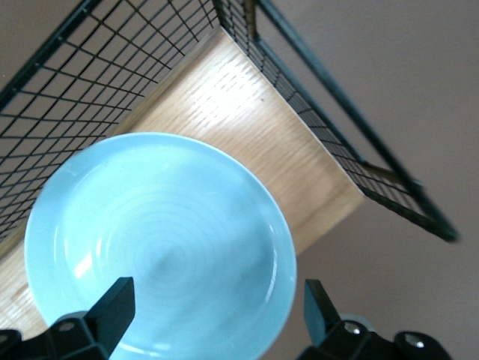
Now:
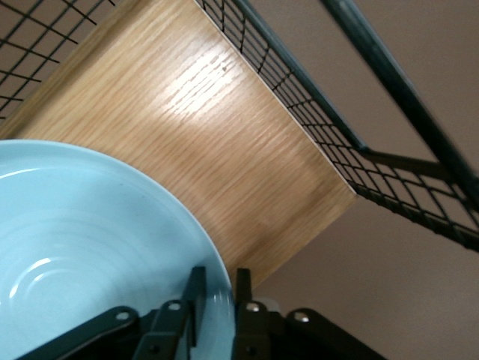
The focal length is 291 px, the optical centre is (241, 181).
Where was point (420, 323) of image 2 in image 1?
[435, 318]
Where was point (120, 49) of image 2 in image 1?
[187, 86]
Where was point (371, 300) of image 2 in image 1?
[388, 294]
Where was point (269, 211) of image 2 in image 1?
[295, 207]
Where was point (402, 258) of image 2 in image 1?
[417, 256]
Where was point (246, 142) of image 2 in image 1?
[278, 154]
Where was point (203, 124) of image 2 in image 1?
[246, 140]
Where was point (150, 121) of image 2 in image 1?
[207, 138]
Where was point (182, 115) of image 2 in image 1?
[231, 134]
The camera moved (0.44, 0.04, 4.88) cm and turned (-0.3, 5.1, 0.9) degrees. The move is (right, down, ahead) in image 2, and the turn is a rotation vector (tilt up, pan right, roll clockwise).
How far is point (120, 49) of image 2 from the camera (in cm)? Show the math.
Match in image 1: (187, 86)
Lens distortion: small
Corrected for the turn = (187, 86) rotated by (0.3, -5.1, -0.9) degrees = (158, 83)
Disparity in x = 158 - 120 = 38 px
Pixels from centre = 158 - 241 = -83 px
Depth = (focal length * move right - pixels from centre * move ahead) / disparity = (291 * 0.44 - (-83) * 4.88) / 38 = (128.04 - (-405.04)) / 38 = 533.08 / 38 = 14.0 cm
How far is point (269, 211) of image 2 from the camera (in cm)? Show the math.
Match in image 1: (295, 207)
Lens distortion: small
Corrected for the turn = (295, 207) rotated by (0.3, -5.1, -0.9) degrees = (269, 205)
Disparity in y = 205 - 211 = -6 px, too small to triangulate
Depth by eye: about 15.5 cm
